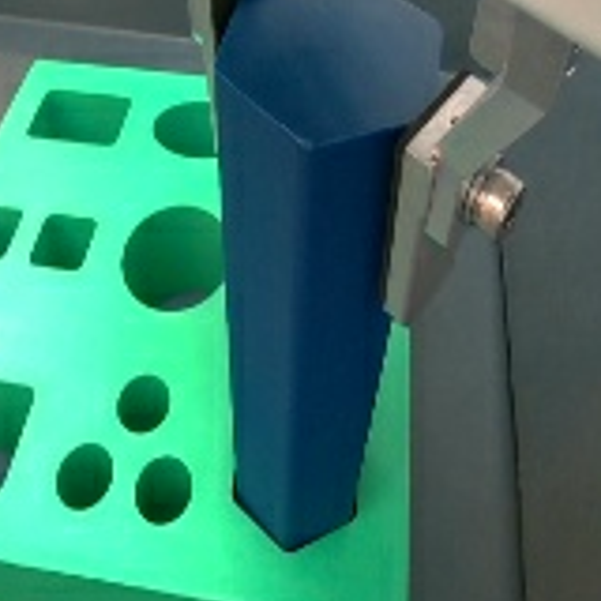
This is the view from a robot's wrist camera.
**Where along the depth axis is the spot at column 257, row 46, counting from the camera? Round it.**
5 inches

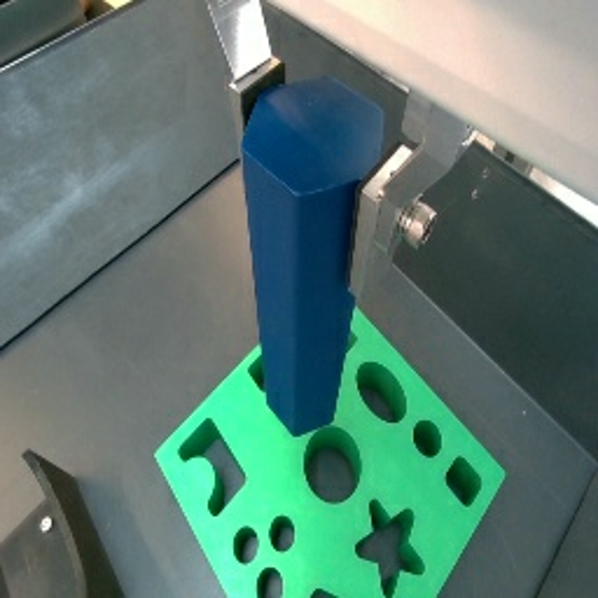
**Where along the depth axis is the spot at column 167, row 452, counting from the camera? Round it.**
14 inches

